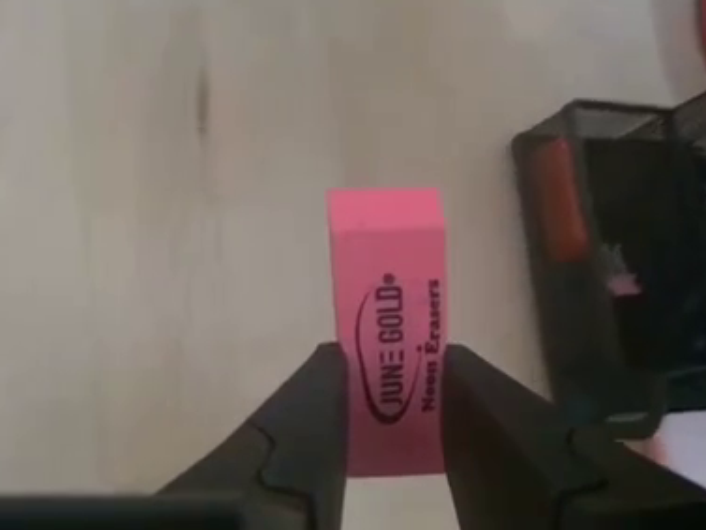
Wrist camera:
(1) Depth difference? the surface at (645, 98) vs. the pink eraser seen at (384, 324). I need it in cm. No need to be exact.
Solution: 21 cm
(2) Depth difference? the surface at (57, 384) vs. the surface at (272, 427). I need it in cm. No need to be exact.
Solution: 10 cm
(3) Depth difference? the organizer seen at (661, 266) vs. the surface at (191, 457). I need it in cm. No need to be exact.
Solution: 7 cm
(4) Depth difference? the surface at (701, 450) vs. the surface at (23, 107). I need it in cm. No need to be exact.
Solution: 7 cm
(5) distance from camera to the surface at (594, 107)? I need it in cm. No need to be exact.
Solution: 24 cm
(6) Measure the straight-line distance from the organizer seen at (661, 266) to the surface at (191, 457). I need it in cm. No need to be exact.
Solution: 20 cm
